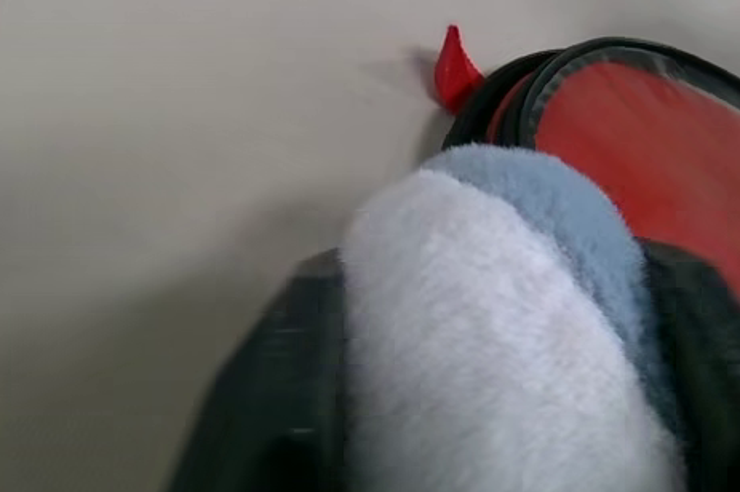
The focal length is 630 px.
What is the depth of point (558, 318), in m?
0.07
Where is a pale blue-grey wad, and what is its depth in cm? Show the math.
Location: (502, 345)
Endpoints: (349, 362), (659, 352)
Size in pixels = √((659 − 349)² + (362 − 352)²) = 310 px
Real size ≈ 3.6 cm
Depth = focal length × real size ÷ size in pixels = 630 × 3.6 ÷ 310 = 7.3 cm
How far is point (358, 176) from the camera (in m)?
0.16
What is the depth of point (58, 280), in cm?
11.3
